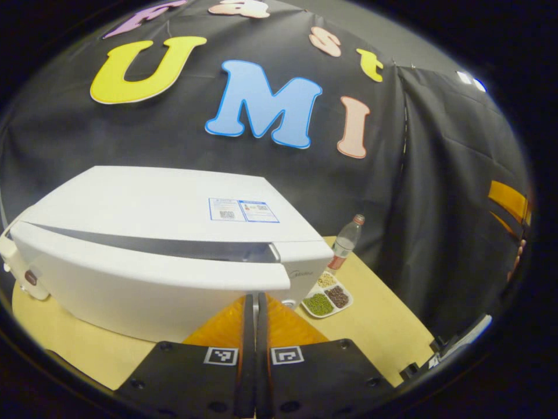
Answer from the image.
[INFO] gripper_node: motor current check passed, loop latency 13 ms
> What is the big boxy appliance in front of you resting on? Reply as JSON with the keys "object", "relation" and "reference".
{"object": "white appliance", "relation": "on", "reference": "yellow table"}
> distance from pixel (164,174) to the white microwave at (158,244), in m? Use a full sentence.
The white microwave at (158,244) lies at a distance from pixel (164,174) of about 0.22 metres.
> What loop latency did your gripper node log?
13 ms
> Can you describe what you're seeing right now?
Your gripper points at a large white appliance on a yellow table, with a bottle and a divided food tray beside it and colourful letters on a black backdrop behind.
> How far is pixel (271,311) from me, looking through this camera, in m? Use a full sentence.
The distance from the camera to pixel (271,311) is 0.11 metres.
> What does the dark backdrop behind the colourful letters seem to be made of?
Black fabric
> Measured from the camera, is the wooden table at (380,325) farther than the white microwave at (158,244)? Yes or no?
Yes
> Along the viewing direction, how far away is pixel (351,150), in m? Use a full sentence.
The camera sees pixel (351,150) at a depth of 0.69 metres.
